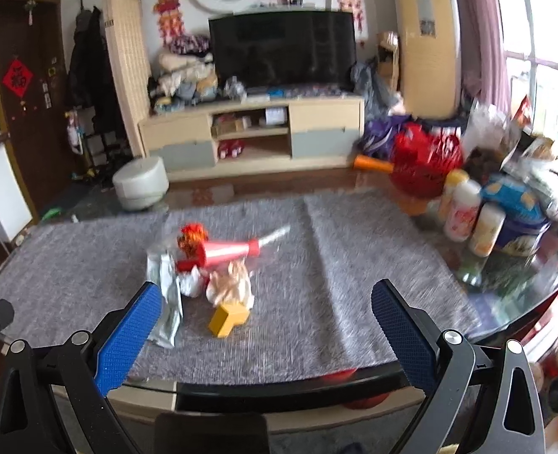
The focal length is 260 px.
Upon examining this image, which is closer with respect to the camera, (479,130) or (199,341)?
(199,341)

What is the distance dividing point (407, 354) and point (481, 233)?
1.400ft

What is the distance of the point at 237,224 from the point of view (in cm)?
51.2

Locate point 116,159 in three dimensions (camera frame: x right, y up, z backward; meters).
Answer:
(-1.409, 0.576, -1.871)

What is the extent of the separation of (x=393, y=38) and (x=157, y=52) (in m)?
1.84

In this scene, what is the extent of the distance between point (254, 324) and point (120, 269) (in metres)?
0.28

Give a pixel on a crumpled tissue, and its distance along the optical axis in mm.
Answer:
[230,289], 327 mm

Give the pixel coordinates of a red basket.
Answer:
(424, 167)

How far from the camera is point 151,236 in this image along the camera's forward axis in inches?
19.39

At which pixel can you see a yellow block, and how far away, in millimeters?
[227,318], 290 millimeters

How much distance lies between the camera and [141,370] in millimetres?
253

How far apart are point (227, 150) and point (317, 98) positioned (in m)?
0.70

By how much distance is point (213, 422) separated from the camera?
32.4cm

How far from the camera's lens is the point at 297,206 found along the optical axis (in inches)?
21.62

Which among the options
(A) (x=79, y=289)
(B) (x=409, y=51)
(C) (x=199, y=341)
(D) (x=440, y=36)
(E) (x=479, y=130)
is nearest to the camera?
(C) (x=199, y=341)

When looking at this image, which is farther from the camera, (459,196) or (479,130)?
(479,130)

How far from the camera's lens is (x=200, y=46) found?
146.3cm

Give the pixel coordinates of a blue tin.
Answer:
[520, 224]

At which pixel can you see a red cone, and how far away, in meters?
(230, 251), 0.366 meters

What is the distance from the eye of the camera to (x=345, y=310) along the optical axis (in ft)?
1.06

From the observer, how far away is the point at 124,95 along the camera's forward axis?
1.26 m

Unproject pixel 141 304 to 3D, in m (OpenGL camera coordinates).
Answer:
(-0.055, -0.032, -0.090)
